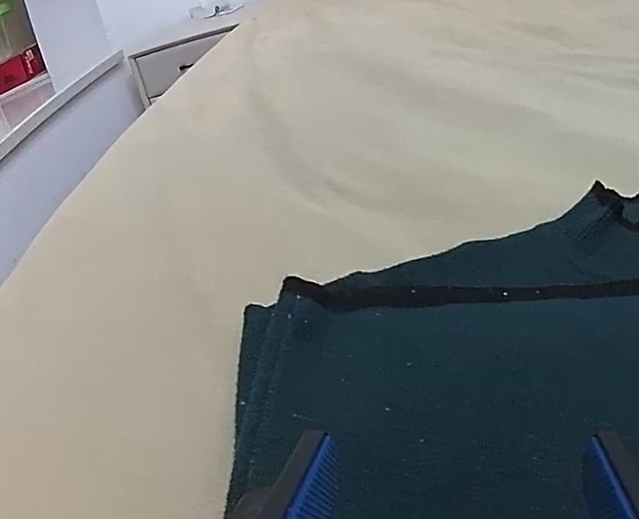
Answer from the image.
> I'm trying to figure out how much farther back the surface at [151, 78] is than the surface at [94, 355]. Any idea?
Depth difference is 1318 mm.
> Which is at a greater distance from the camera, the surface at [541, 50] or the surface at [483, 502]?
The surface at [541, 50], by depth.
> Along the viewing direction, how far away is the surface at [471, 419]?
Its depth is about 212 mm.
> Measure the surface at [541, 50] to the surface at [151, 78], straight line.
About 1386 mm.
> Distance of the surface at [504, 480] from the lens?
Roughly 186 mm from the viewpoint.
> What's the 3D distance the surface at [537, 145] to the surface at [504, 480]?
That's roughly 292 mm.
> Check whether the distance from the camera to the surface at [537, 145] exceeds 300 mm.
yes
